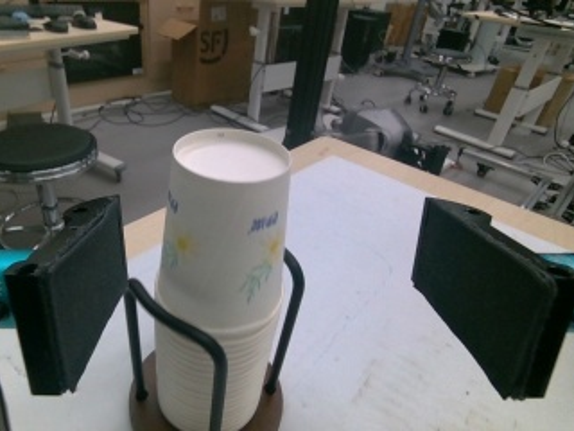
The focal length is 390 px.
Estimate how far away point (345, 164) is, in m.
0.630
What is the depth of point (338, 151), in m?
0.711
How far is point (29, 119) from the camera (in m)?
2.059
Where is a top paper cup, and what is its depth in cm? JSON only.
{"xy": [219, 273], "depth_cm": 17.3}
